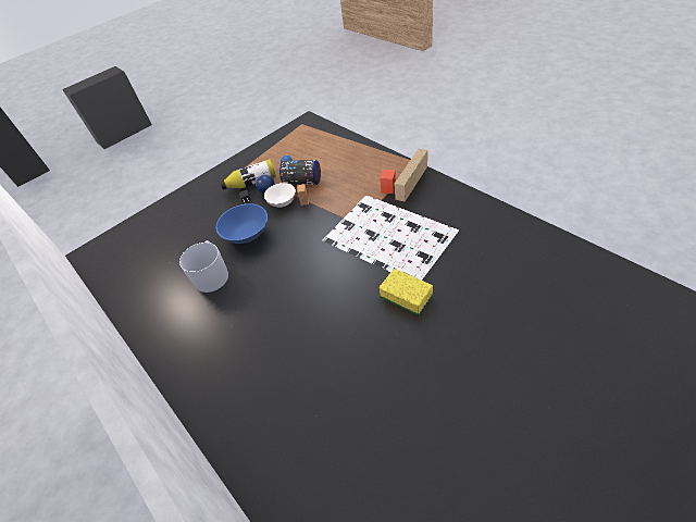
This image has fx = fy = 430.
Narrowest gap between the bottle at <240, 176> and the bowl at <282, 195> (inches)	2.5 inches
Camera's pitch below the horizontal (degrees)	48 degrees
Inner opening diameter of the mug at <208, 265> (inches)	3.7 inches
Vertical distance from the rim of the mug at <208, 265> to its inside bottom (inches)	3.1 inches
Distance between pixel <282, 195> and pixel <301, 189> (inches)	3.8 inches
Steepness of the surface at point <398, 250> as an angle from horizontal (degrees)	0 degrees
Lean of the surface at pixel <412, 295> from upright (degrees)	89 degrees
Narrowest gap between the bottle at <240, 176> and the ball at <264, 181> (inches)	0.4 inches
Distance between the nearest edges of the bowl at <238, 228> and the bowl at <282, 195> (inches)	1.4 inches
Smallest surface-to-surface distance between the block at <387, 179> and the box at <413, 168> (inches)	0.6 inches
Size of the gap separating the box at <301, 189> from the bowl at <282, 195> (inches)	0.4 inches
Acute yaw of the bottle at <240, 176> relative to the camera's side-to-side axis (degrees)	22 degrees
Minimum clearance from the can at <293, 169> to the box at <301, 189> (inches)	1.4 inches
